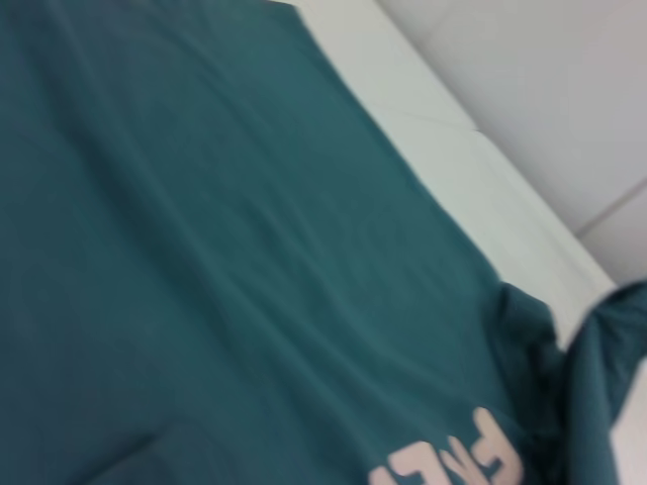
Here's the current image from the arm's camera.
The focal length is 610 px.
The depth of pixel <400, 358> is 38.0cm.
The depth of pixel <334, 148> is 52.9cm.
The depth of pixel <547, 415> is 44.2cm.
